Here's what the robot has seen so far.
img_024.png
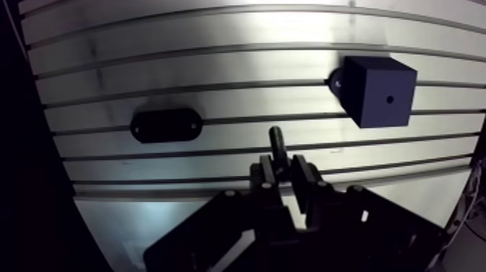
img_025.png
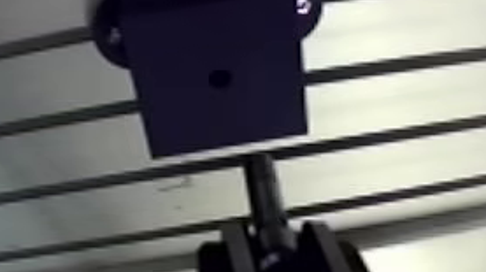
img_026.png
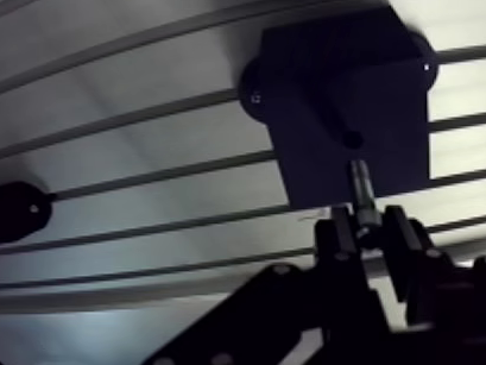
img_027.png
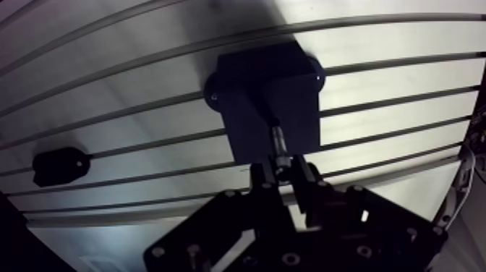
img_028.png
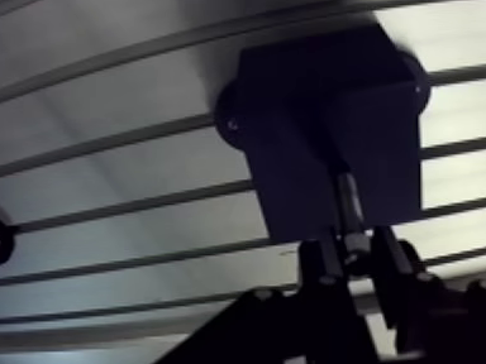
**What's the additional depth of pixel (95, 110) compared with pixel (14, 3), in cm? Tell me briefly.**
by 3.8 cm

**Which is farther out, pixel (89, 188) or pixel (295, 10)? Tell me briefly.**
Probably pixel (89, 188).

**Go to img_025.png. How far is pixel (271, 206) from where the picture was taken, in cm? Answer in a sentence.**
It's 19.0 cm away.

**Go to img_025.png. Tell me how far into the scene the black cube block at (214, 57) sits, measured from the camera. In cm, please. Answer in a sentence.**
It's about 28.5 cm away.

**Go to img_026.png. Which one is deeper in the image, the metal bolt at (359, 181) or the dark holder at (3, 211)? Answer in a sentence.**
The farther one is the dark holder.

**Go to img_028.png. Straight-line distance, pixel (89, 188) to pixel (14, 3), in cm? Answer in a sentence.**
It's about 12.9 cm.

